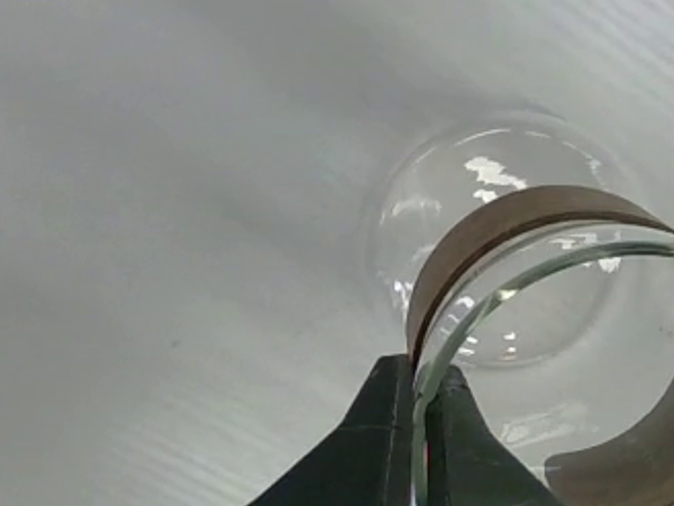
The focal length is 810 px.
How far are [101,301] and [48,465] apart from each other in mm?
59

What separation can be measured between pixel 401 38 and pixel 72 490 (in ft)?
0.59

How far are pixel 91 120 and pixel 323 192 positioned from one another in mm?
71

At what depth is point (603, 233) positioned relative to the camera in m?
0.15

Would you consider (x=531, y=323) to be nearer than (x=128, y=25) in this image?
No

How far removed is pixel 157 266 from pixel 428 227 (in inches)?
3.37

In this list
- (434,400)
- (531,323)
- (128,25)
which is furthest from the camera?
(531,323)

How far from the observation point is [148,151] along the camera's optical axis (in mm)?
248

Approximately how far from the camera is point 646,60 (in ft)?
0.81

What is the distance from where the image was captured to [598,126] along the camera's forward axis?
0.25 m

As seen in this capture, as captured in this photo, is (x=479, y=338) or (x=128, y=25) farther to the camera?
(x=479, y=338)

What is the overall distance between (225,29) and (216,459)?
0.14m

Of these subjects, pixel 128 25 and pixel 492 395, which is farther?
pixel 492 395

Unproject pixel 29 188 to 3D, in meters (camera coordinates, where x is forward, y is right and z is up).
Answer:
(0.249, -0.091, 0.019)

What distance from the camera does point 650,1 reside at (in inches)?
9.64

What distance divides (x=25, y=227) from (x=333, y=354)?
10.2 cm

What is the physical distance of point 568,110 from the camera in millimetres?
251

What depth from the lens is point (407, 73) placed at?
247mm

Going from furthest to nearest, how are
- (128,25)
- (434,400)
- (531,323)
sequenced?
(531,323) > (128,25) > (434,400)

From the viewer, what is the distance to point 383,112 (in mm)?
249

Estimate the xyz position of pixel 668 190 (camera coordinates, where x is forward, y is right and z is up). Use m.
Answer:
(0.257, 0.110, 0.021)

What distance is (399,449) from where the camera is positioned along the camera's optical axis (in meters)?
0.10

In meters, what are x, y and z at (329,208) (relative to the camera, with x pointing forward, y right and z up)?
(0.254, -0.002, 0.014)
